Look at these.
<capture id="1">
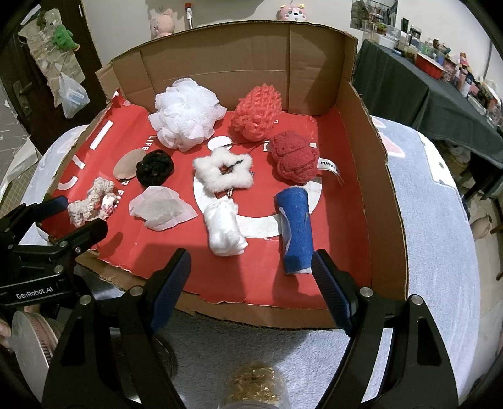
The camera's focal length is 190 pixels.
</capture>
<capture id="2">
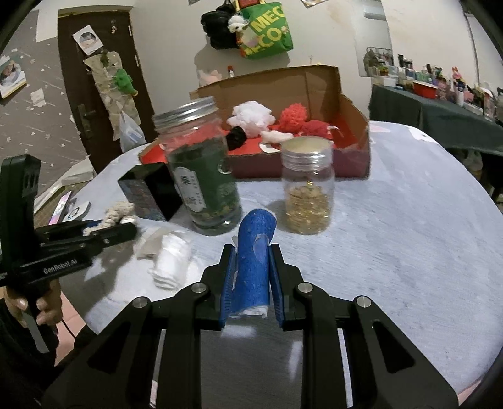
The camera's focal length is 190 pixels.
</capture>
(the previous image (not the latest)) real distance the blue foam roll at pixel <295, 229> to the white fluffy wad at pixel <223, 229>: 2.3 inches.
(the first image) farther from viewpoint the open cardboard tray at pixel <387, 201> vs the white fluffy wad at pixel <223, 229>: The white fluffy wad.
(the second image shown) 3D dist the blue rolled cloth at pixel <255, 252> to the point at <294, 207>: 2.7 inches.
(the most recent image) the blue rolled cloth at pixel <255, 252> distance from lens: 4.2 inches.
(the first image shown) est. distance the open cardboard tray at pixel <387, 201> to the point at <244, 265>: 4.8 inches.
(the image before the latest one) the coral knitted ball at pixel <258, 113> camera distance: 7.8 inches.
